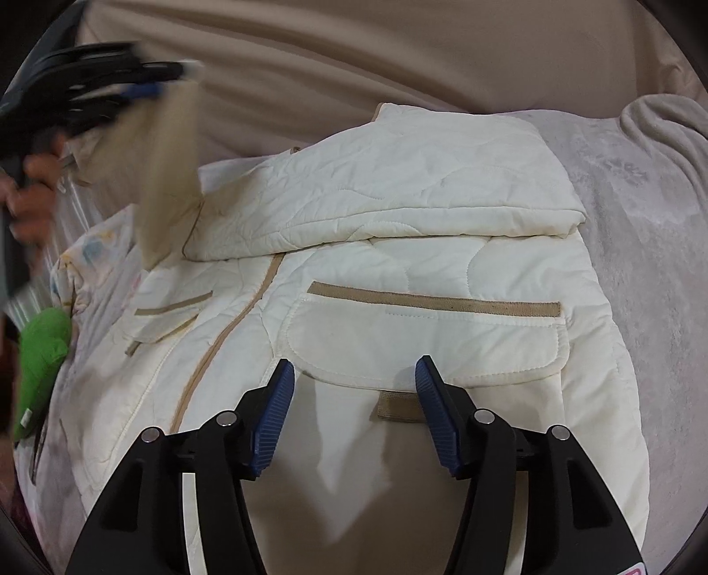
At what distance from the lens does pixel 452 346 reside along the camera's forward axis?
0.14m

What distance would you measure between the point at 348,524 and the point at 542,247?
206mm

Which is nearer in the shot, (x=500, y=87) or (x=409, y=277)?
(x=409, y=277)

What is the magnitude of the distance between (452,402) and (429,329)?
71 millimetres

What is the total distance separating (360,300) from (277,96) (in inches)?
17.29

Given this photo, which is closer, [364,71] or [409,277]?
[409,277]

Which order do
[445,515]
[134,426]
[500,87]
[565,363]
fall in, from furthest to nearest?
[500,87], [134,426], [565,363], [445,515]

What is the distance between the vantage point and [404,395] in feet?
0.43

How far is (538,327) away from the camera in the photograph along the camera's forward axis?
0.12 m

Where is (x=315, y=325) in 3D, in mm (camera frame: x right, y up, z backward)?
(-26, -20, -183)

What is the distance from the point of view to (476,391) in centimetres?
11.7

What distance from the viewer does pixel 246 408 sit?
0.08 m

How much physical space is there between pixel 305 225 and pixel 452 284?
14.0 cm

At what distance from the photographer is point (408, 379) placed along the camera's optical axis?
136 millimetres

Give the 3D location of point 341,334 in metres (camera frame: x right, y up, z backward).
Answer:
(-0.008, -0.024, -0.171)

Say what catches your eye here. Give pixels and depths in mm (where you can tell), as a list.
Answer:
- cream quilted jacket (398, 274): 191 mm
- grey fleece blanket (641, 199)
- beige sheet (398, 53)

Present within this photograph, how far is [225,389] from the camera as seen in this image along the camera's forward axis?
169 millimetres

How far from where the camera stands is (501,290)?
151 millimetres
